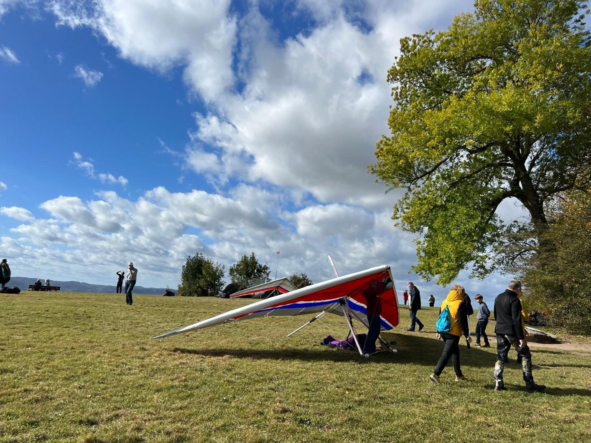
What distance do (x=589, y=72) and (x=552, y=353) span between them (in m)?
13.0

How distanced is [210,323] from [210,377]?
2111mm

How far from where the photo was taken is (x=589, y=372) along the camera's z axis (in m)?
8.05

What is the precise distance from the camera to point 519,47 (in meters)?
15.4

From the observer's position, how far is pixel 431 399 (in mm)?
5327

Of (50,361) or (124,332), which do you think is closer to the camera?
(50,361)

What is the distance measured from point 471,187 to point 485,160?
2.05 meters

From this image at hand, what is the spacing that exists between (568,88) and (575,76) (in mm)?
549

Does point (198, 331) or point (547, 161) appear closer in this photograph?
point (198, 331)

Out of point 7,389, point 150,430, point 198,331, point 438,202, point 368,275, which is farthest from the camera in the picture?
point 438,202

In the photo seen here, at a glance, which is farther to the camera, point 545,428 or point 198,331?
point 198,331

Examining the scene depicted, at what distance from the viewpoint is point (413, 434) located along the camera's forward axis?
13.3ft

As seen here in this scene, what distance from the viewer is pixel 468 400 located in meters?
5.37

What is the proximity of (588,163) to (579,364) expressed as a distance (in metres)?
11.3

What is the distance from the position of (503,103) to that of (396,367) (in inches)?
490

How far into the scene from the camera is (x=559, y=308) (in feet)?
46.5

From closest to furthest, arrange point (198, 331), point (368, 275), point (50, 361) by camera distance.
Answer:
1. point (50, 361)
2. point (368, 275)
3. point (198, 331)

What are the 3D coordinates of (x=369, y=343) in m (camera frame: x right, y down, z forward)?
(1.89, 3.11, 8.47)

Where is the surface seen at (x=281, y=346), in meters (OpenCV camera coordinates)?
(-0.37, 3.37, 8.95)

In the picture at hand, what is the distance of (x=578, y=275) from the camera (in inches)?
530

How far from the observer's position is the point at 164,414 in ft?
13.8

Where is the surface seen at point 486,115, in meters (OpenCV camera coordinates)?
(8.41, -4.66, 14.65)

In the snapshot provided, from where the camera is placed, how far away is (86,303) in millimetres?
14865
